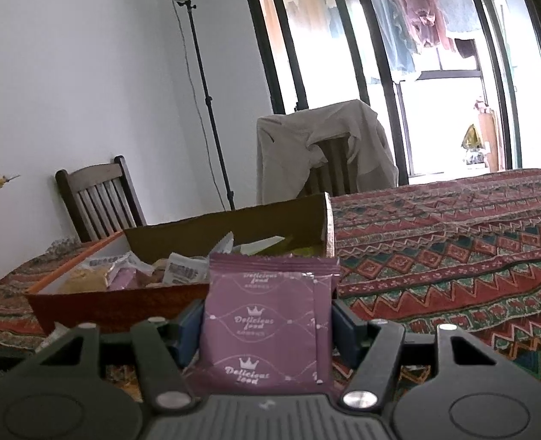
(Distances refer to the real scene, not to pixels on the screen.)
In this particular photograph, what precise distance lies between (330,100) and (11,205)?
187.6 cm

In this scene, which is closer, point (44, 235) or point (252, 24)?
point (44, 235)

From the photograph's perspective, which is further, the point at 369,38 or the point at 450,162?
the point at 450,162

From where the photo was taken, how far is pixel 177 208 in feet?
5.769

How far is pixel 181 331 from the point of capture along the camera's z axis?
9.9 cm

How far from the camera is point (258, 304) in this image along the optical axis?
0.131 meters

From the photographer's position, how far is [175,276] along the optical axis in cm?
28.9

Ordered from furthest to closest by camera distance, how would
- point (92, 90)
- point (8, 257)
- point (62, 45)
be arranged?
point (92, 90) > point (62, 45) > point (8, 257)

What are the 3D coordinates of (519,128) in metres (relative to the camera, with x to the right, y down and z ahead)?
(1.864, -0.702, 1.772)

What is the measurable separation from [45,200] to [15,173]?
146 millimetres

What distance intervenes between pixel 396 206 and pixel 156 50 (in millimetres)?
1790

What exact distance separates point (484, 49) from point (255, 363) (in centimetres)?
407.7

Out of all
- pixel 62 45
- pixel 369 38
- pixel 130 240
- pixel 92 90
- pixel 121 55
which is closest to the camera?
pixel 130 240

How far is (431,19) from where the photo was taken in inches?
89.03

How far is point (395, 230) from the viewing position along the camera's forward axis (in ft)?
1.398

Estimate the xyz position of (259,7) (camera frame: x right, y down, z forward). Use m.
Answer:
(-0.072, -1.418, 1.785)

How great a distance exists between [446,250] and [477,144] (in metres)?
3.804

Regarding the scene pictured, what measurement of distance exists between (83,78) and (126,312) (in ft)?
3.951

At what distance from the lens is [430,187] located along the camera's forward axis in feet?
1.976

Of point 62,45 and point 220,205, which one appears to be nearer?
point 62,45

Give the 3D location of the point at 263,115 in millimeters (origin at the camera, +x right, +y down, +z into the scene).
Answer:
(-43, -664, 1948)

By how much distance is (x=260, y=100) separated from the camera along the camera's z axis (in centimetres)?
192.9

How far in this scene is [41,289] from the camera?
0.295 metres
